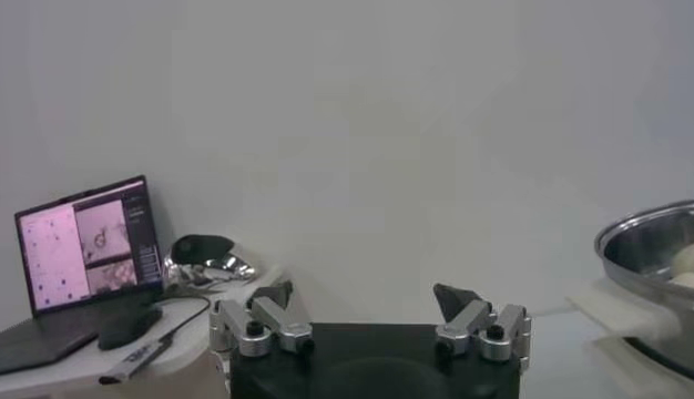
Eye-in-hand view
- What's the depth of the spot at [343, 61] in this frame in inches?
= 26.9
- Find the depth of the spot at [92, 206]. Report lengths in inches.
= 30.8
- Would you say the spot at [153, 361] sits under 10 inches away from the camera?
= No
- In the actual world, the spot at [92, 206] is how far from the spot at [343, 61] in inches?
= 24.1
- Checking: how far is the spot at [580, 306] from the spot at [642, 165] in inches?
= 17.6
- How far away from the viewer does the spot at [642, 165] sit in inches?
= 24.0
- How distant is the spot at [153, 361] from the spot at [43, 290] in inches?
= 23.6
